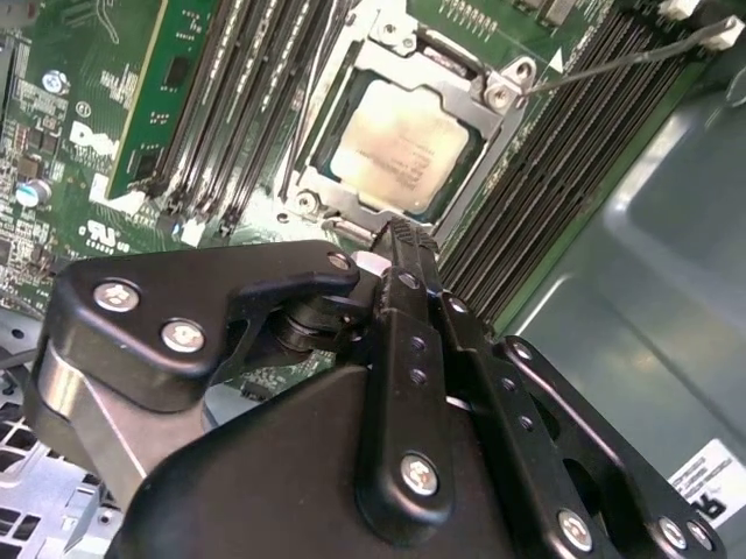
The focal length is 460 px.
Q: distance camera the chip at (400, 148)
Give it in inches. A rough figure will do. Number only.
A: 7
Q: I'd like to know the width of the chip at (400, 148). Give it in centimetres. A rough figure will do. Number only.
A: 4
